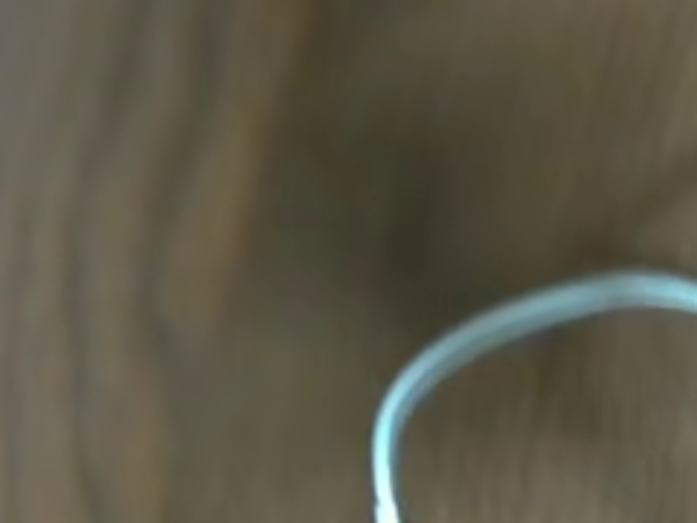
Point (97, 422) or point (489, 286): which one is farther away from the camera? point (97, 422)
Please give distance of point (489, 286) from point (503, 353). approx. 1.4cm
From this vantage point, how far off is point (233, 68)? approx. 21.5cm
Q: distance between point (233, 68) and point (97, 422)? approx. 8.5cm
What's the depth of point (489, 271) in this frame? approx. 18.5cm
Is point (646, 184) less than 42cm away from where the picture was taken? yep
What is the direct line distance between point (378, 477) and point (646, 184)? approx. 8.0cm
